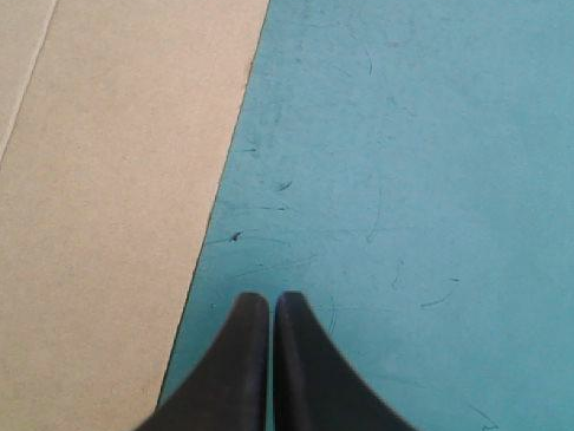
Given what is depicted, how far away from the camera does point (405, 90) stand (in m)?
0.285

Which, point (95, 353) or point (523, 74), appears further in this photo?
point (523, 74)

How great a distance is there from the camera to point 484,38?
0.292m

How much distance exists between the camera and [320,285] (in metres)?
0.270

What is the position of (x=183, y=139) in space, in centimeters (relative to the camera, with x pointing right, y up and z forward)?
(-4.9, 3.6, 27.2)

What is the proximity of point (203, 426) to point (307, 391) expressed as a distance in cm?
1.6

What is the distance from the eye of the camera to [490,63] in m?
0.291

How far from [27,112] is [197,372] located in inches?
8.63

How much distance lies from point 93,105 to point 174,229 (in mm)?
70

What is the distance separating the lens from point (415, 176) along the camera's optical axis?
0.920 feet

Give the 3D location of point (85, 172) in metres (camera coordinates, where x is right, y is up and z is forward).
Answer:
(-0.093, 0.020, 0.265)

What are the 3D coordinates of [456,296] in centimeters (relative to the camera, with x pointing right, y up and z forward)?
(7.8, -3.7, 27.6)

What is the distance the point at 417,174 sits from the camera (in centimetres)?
28.1

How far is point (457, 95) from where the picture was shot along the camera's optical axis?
0.942 feet

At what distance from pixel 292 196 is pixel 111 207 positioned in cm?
8.3

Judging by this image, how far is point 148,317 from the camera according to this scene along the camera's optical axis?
10.27 inches

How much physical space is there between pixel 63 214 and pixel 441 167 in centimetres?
17.8

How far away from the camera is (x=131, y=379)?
0.843 ft

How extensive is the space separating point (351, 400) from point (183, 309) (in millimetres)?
191
